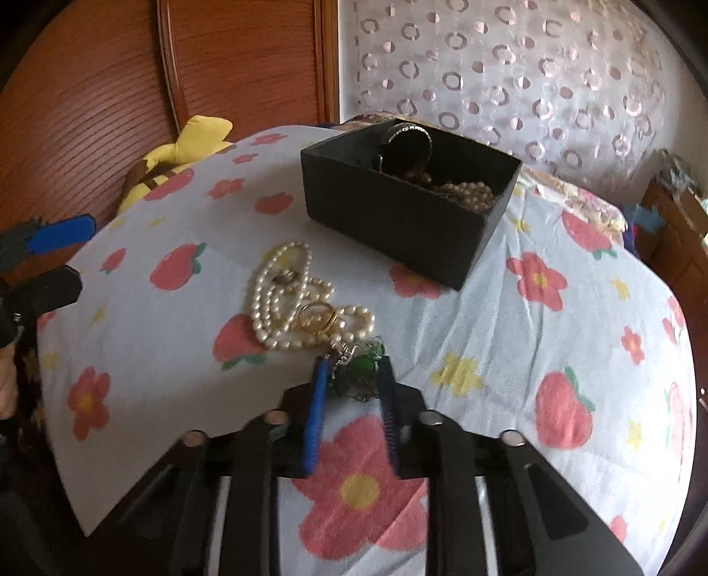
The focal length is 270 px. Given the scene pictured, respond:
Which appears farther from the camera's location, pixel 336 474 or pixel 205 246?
pixel 205 246

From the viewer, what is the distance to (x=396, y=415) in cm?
8.0

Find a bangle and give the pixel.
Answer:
(409, 142)

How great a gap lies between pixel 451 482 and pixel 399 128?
0.754 feet

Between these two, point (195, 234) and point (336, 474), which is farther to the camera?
point (195, 234)

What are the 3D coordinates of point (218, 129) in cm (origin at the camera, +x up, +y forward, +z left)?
(40.4, 50.0, 32.0)

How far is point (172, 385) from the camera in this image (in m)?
0.12

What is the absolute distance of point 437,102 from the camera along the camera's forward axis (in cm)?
150.5

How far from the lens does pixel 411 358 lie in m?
0.13

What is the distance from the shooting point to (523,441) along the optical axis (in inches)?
2.39

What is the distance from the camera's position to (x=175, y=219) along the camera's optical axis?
0.22 metres

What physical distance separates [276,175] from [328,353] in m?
0.21

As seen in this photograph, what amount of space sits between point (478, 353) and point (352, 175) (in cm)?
12.3

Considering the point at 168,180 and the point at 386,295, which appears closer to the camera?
the point at 386,295

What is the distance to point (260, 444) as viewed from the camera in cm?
6.4

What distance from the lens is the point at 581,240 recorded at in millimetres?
201

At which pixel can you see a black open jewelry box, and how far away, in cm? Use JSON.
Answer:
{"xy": [407, 208], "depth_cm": 14.0}

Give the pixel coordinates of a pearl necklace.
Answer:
[283, 310]

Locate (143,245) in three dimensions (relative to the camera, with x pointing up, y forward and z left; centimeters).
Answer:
(5.1, 19.9, 20.0)

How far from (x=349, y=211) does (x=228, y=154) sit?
27.2 cm
